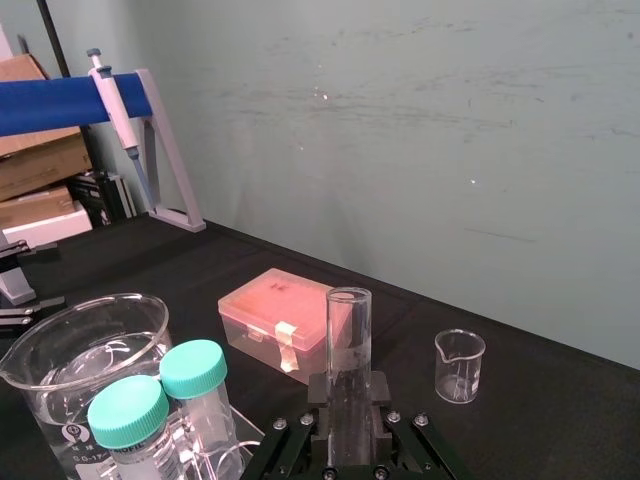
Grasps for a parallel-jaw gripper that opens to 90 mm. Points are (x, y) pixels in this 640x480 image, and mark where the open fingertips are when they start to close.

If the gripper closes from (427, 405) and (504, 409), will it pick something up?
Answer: No

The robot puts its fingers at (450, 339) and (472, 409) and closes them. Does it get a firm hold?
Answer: Yes

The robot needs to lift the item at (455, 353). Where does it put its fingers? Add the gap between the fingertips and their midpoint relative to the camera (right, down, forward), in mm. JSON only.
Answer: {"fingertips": [[420, 363], [494, 377]], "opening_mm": 61, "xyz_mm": [112, 105, 333]}

